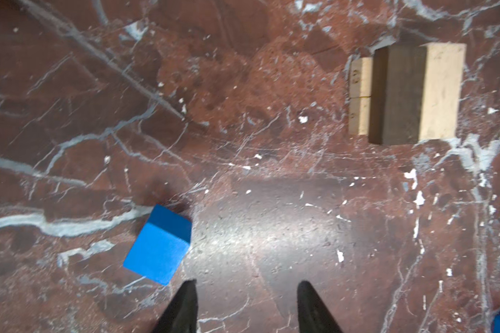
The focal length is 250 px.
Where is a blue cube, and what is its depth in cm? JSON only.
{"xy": [162, 242], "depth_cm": 14.7}
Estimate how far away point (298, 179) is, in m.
0.19
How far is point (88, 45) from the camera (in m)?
0.15
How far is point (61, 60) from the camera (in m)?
0.15
